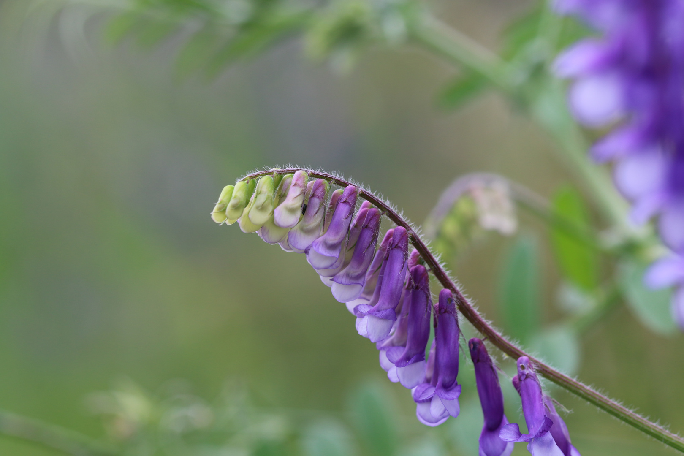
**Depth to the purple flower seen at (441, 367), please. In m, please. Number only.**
0.090

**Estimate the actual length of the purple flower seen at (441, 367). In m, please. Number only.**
0.014

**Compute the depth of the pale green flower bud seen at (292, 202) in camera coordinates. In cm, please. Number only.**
8.8

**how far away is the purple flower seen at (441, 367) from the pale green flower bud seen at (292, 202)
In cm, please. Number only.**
2.2

